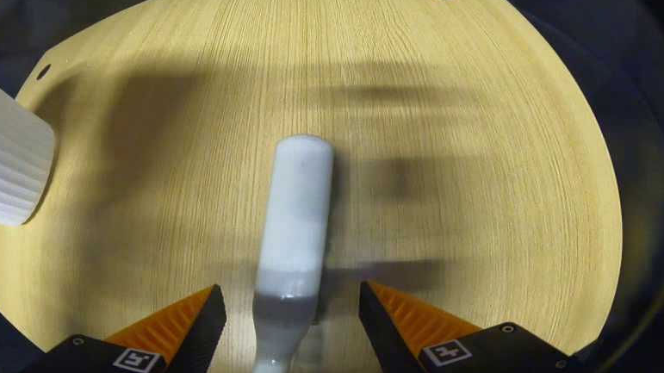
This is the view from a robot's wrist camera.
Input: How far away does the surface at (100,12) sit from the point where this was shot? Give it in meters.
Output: It's about 0.308 meters away.
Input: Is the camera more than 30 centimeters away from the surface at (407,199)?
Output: no
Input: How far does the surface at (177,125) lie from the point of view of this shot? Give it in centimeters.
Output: It's 22.4 centimeters away.
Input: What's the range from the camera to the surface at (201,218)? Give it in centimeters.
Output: I'd estimate 19.6 centimeters.
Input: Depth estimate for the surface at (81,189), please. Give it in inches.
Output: 8.0 inches, roughly.
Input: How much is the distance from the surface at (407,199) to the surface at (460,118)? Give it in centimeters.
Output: 9.8 centimeters
